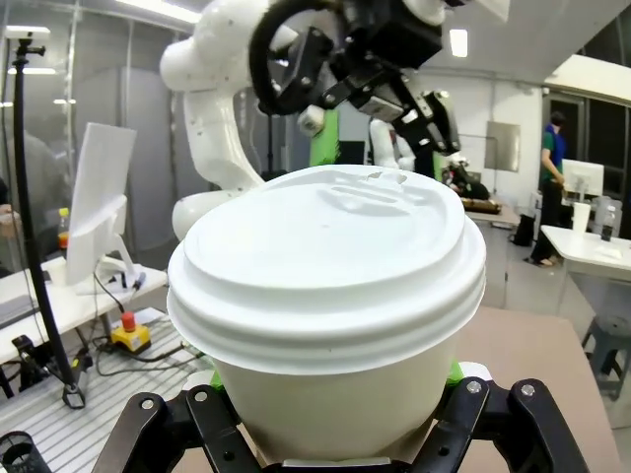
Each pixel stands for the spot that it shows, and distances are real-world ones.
The spot at [123, 33] and the spot at [280, 311] sit about 3664 millimeters from each other.
The estimated depth of the spot at [413, 351] from the camera is 65 millimeters.
Between the spot at [280, 311] and the spot at [175, 383], the one that comes first in depth is the spot at [280, 311].
Measured from the camera, the spot at [226, 268] is 72 millimeters away.
